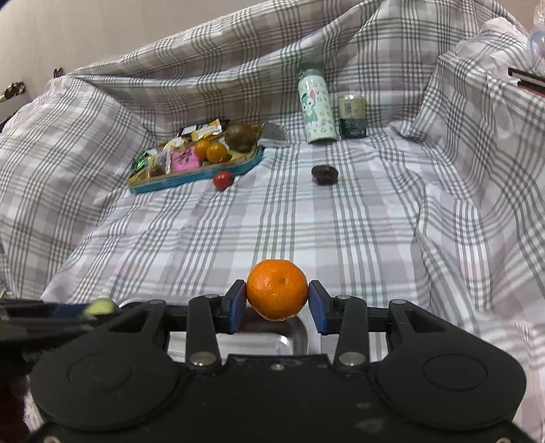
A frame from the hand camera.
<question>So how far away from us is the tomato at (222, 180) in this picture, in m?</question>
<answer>approximately 0.423m</answer>
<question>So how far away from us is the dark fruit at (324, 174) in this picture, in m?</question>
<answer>approximately 0.380m</answer>
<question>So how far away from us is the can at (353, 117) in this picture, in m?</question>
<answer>approximately 0.482m</answer>
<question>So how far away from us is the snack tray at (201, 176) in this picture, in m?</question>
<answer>approximately 0.460m</answer>
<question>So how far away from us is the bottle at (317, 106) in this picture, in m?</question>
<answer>approximately 0.484m</answer>
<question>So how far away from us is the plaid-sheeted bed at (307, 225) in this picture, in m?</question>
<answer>approximately 0.332m</answer>
